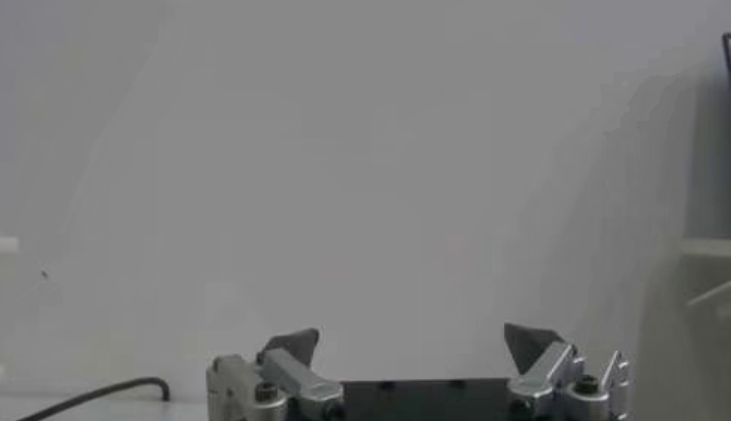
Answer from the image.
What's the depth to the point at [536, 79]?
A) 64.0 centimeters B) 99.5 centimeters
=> A) 64.0 centimeters
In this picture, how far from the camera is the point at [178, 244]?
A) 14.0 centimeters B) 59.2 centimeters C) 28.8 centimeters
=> B) 59.2 centimeters
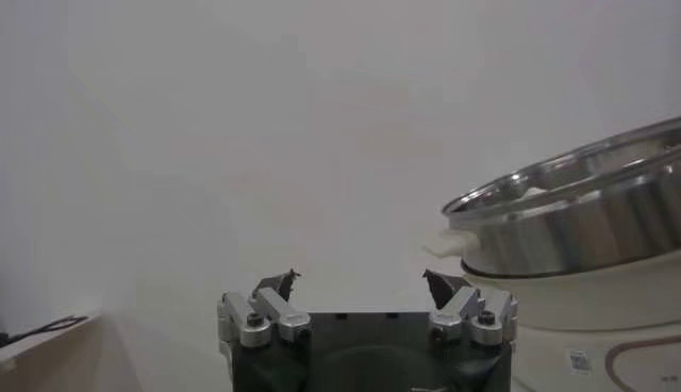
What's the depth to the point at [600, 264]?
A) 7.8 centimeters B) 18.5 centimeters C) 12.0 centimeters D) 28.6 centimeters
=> D) 28.6 centimeters
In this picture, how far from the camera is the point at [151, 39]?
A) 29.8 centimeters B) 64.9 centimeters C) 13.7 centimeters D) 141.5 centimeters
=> B) 64.9 centimeters
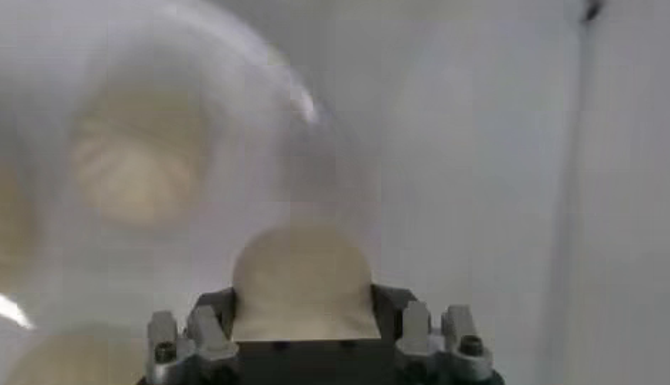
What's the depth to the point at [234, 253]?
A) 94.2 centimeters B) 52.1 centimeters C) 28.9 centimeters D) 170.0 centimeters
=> C) 28.9 centimeters
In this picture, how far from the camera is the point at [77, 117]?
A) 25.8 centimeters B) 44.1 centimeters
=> A) 25.8 centimeters
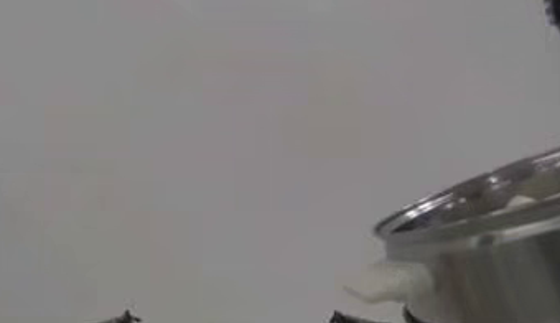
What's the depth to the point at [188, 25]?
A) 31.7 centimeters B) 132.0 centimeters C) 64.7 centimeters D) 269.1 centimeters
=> C) 64.7 centimeters
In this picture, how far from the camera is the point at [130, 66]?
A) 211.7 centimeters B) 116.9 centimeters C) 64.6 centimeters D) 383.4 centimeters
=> C) 64.6 centimeters
